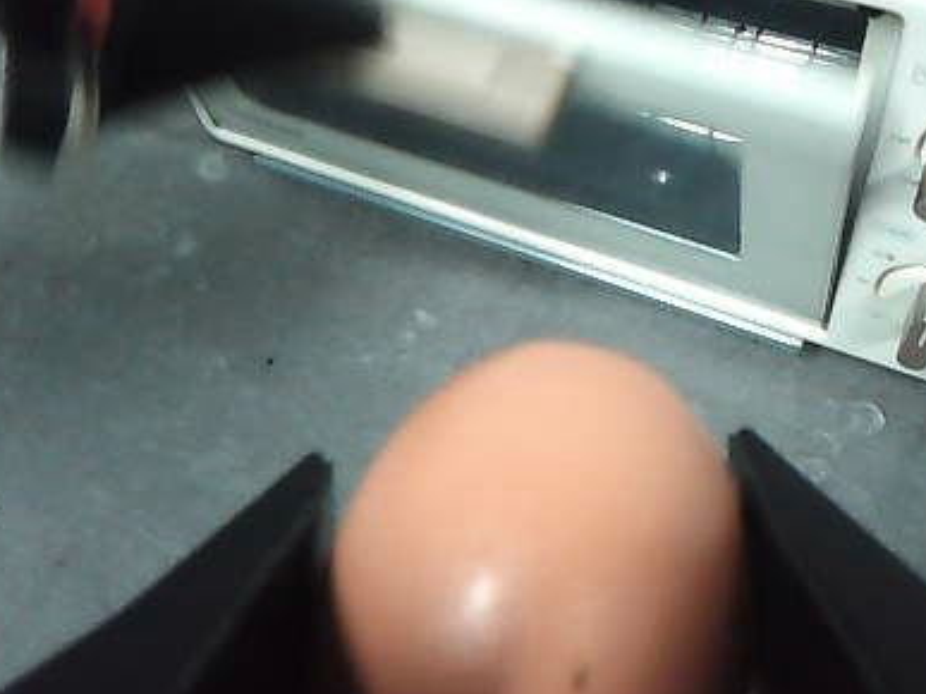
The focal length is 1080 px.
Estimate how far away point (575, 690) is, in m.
0.085
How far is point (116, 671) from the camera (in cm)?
7.6
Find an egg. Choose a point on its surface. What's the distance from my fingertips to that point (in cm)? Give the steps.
Where the fingertips would meet: at (530, 477), depth ~ 12.3 cm
Egg: at (532, 635), depth ~ 8.6 cm
Ahead = object depth - fingertip depth = 8.6 - 12.3 = -3.7 cm
Right of the fingertips ~ 0.0 cm
Down from the fingertips ~ 0.3 cm
Distance = sqrt(ahead**2 + right**2 + down**2) = sqrt((-3.7)**2 + 0.0**2 + 0.3**2) = 3.7 cm
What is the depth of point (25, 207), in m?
0.529
